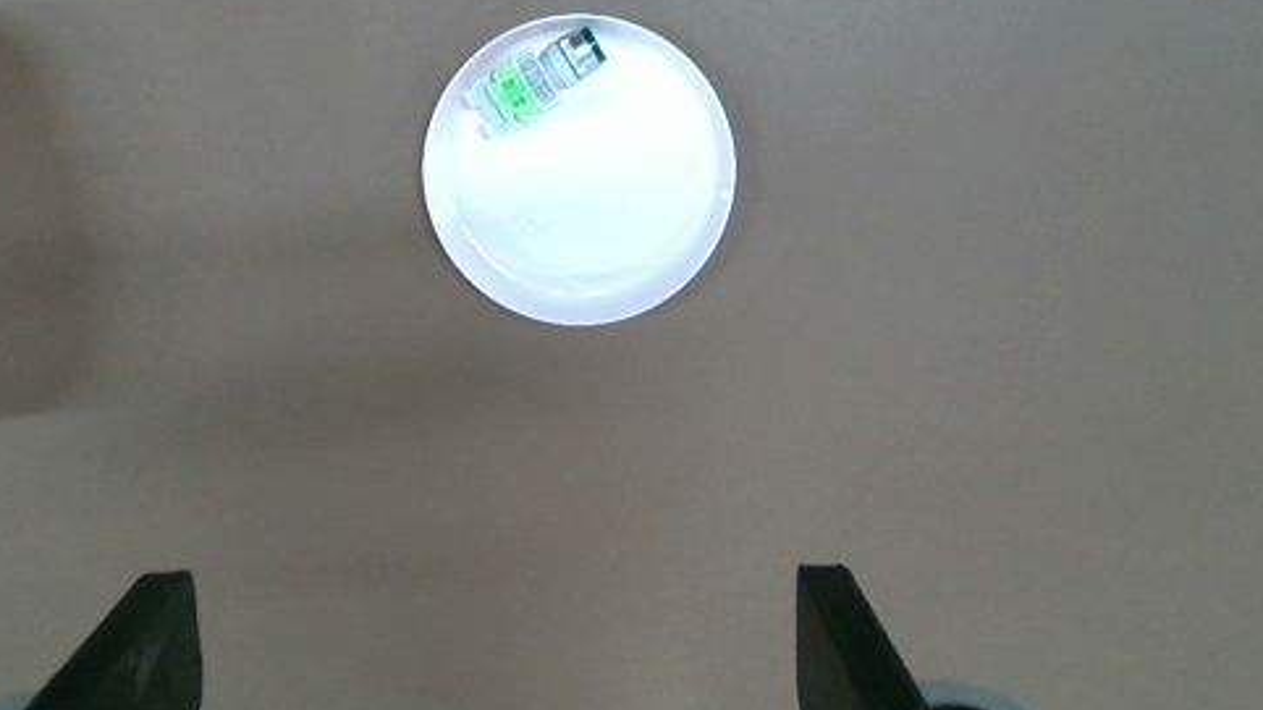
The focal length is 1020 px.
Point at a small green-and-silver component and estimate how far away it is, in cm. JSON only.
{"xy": [525, 85], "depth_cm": 58.1}
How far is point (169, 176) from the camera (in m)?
0.63
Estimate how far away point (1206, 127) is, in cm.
60.1
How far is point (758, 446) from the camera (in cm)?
63.8
